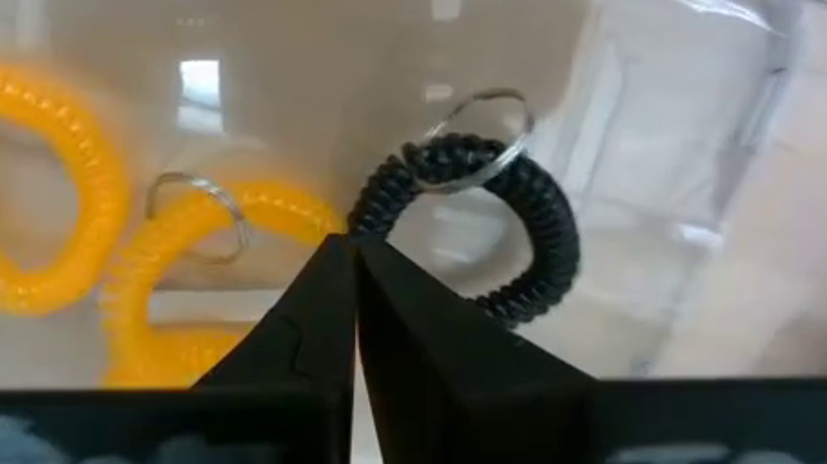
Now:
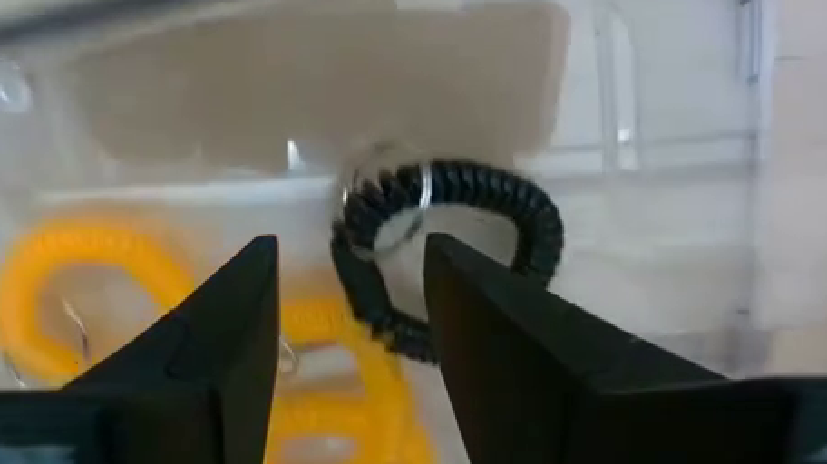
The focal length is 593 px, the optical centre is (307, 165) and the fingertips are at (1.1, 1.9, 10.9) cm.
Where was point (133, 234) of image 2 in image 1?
[70, 107]
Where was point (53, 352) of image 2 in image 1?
out of view
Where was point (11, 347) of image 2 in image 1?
out of view
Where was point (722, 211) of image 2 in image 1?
[659, 278]
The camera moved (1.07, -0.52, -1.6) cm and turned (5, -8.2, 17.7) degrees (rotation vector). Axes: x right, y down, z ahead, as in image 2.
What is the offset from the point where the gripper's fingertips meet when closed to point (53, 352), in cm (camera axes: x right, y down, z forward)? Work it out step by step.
Same point in image 1: out of view, so can't triangulate
Depth: about 15.1 cm
Right of the camera = (x - centre x) * depth / focal length = (53 - 307) * 15.1 / 593 = -6.5 cm
Down from the camera = (y - centre y) * depth / focal length = (352 - 165) * 15.1 / 593 = 4.8 cm
From the fingertips = (right, down, depth) - fingertips = (-6.5, 4.8, 15.1) - (1.1, 1.9, 10.9) = (-7.6, 2.9, 4.2) cm
Would the fingertips close on that exact spot? no
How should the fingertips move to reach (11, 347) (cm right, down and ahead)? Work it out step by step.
Same point in image 1: out of view, so can't triangulate
Depth: about 14.9 cm
Right of the camera = (x - centre x) * depth / focal length = (11 - 307) * 14.9 / 593 = -7.4 cm
Down from the camera = (y - centre y) * depth / focal length = (347 - 165) * 14.9 / 593 = 4.6 cm
From the fingertips = (right, down, depth) - fingertips = (-7.4, 4.6, 14.9) - (1.1, 1.9, 10.9) = (-8.5, 2.7, 4.0) cm
Would the fingertips close on that exact spot? no
